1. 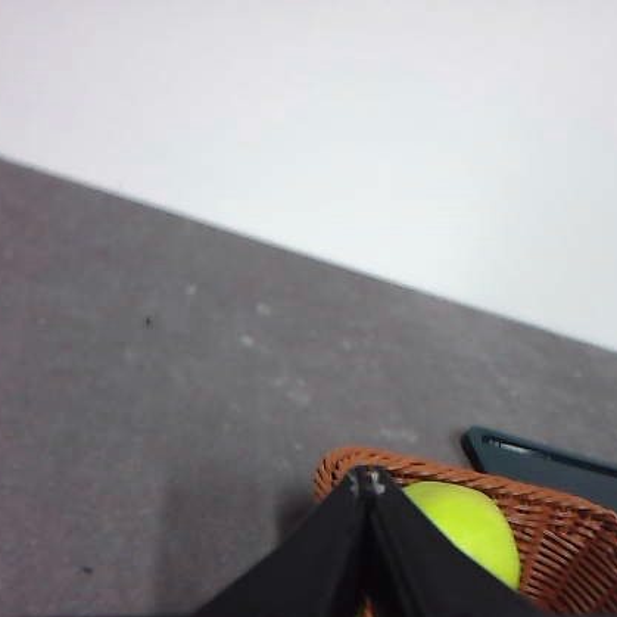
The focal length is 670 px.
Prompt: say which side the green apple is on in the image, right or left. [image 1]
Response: right

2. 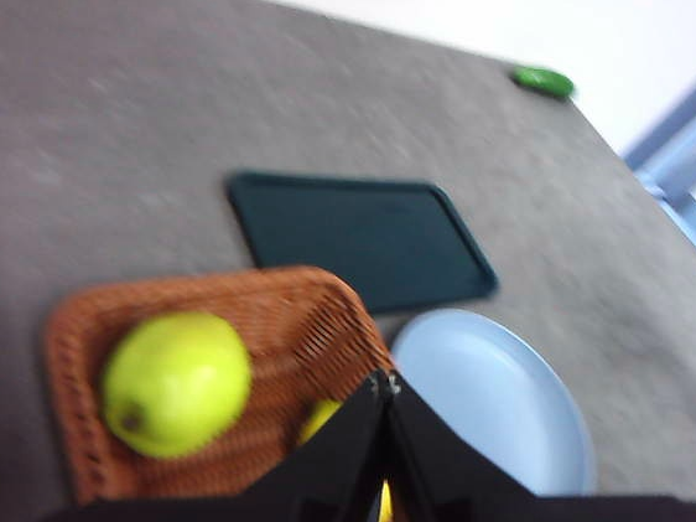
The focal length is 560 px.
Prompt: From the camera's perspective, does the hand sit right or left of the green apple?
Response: right

